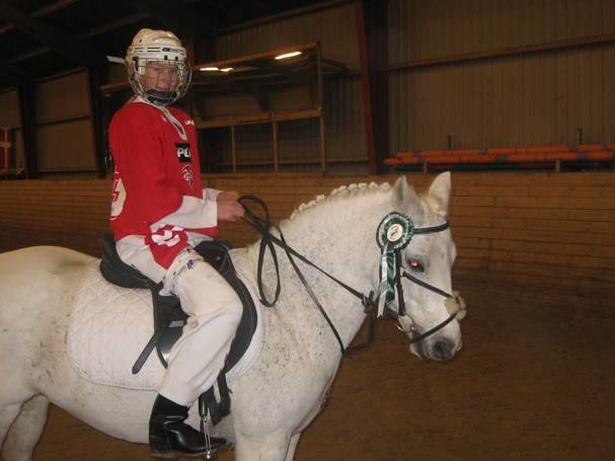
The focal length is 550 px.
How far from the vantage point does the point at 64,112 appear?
19790mm

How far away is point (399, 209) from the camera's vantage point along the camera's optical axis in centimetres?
239

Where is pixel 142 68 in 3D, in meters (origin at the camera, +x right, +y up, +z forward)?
(-0.77, 0.76, 2.56)

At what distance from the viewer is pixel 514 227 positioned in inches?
306

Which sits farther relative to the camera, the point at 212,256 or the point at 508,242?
the point at 508,242

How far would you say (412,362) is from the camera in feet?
18.9

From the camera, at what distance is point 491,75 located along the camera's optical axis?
418 inches

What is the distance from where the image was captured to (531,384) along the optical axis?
5098mm

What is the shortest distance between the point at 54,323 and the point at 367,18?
1027cm

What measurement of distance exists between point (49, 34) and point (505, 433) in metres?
17.2

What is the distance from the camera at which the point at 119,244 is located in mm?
2556

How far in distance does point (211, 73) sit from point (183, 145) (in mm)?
11600

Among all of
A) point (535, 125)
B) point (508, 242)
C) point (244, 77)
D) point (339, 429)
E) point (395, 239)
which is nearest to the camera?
point (395, 239)

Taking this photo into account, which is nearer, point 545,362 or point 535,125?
point 545,362

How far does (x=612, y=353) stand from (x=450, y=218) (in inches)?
122

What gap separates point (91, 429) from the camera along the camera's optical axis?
14.5ft

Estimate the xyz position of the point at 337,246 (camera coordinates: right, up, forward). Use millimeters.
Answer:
(138, -74, 2519)

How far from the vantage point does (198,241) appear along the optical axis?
2.64 m

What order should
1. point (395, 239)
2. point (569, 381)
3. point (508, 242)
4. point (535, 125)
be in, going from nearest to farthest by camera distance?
point (395, 239)
point (569, 381)
point (508, 242)
point (535, 125)

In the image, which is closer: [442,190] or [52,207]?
[442,190]

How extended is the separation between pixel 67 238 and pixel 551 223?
11.7m

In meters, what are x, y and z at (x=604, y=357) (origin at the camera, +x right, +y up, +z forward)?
(2.99, -1.28, 5.63)

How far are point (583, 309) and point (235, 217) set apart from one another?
5.98m
